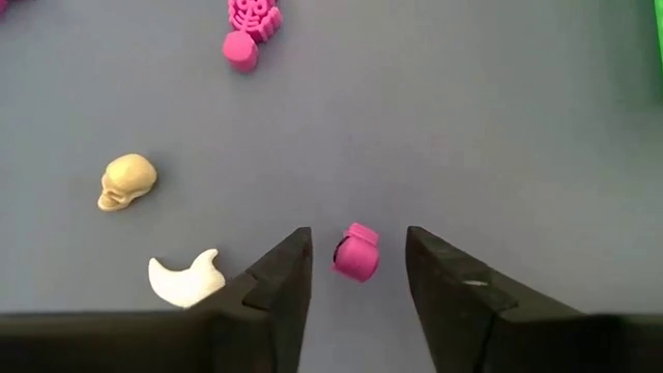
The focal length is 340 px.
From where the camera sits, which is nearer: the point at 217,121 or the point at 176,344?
the point at 176,344

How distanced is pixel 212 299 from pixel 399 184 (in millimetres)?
86

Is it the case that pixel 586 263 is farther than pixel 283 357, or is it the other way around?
pixel 586 263

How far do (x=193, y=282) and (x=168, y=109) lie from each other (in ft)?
0.221

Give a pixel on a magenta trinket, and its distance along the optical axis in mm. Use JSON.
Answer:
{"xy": [354, 252], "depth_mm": 96}

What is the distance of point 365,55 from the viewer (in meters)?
0.130

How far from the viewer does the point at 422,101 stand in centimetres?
12.9

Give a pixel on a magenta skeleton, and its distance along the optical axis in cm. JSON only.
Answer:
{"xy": [251, 20], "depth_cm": 12.1}

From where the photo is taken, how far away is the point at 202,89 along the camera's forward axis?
13.1 cm

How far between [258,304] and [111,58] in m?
0.126

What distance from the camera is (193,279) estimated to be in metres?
0.124

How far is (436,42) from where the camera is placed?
0.424 ft

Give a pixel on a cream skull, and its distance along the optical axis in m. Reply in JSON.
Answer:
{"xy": [127, 179], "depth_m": 0.120}

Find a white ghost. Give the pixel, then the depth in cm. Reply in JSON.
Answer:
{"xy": [188, 279], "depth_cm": 12.4}

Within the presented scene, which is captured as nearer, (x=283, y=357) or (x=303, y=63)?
(x=283, y=357)

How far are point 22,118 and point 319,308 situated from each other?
0.140 metres

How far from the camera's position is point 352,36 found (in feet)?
0.427

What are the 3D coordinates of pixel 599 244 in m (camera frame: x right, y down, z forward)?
(0.103, 0.022, 0.126)

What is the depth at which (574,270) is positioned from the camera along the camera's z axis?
0.415 feet

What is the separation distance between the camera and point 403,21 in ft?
0.426

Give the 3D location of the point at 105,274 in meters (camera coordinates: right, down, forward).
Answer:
(-0.088, 0.035, 0.131)
